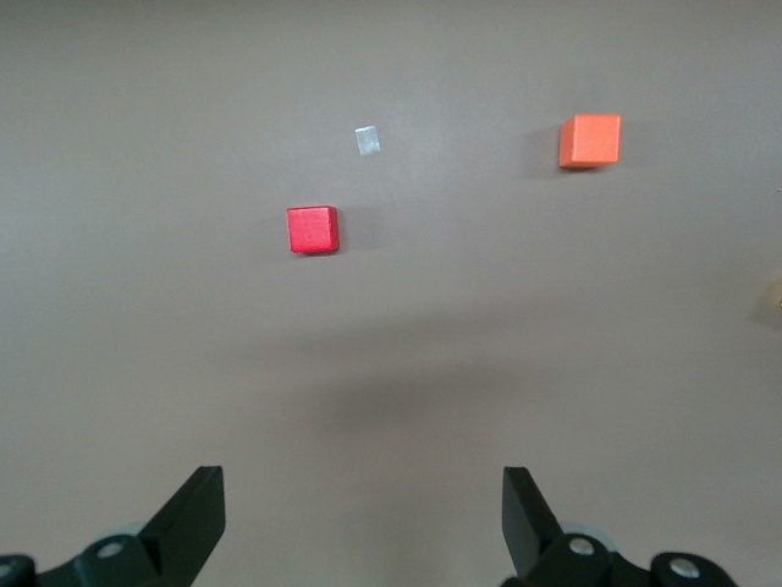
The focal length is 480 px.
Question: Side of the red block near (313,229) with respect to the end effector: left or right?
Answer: Left.

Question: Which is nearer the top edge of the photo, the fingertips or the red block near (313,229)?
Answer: The red block near (313,229).

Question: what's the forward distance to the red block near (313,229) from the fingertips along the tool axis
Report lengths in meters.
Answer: 0.371 m.

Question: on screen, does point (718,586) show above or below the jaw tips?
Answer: Below.

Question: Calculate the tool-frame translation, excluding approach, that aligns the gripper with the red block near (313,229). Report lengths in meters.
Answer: Left 0.081 m and up 0.107 m.

